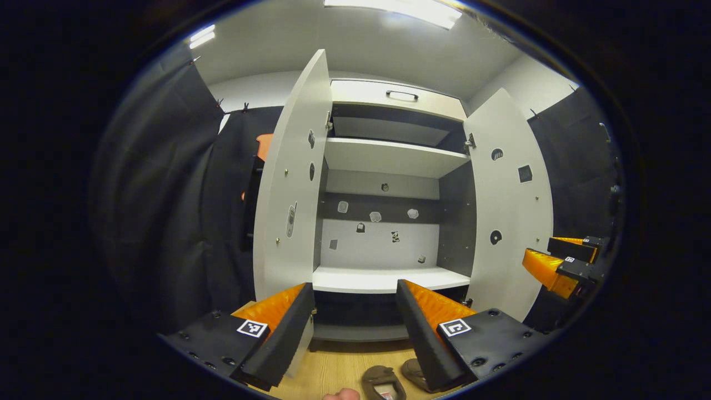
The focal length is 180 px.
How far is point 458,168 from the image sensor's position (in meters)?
0.55

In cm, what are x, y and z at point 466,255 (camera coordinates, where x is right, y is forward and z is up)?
(36.0, 46.5, -19.0)

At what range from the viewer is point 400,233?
680mm

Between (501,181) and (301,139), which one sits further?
(501,181)

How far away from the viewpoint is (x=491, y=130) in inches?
13.36

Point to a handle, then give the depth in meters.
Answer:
(401, 93), 0.508 meters

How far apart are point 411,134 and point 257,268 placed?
71.0cm

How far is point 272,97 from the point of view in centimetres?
106.7

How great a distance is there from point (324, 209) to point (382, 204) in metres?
0.23

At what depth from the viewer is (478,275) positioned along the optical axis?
36.9cm

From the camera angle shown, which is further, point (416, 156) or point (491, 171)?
point (416, 156)

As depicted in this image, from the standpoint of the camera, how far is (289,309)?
0.322 feet

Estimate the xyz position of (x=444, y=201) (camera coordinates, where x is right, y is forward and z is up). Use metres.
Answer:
(0.365, 0.657, 0.007)

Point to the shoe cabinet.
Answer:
[384,278]

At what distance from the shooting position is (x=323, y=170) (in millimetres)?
599

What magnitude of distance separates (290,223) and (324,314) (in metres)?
0.54

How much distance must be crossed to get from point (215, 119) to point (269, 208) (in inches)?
49.24

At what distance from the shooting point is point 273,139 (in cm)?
17.8

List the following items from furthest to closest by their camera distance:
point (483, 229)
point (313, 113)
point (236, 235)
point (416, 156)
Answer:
point (236, 235) > point (416, 156) > point (483, 229) > point (313, 113)
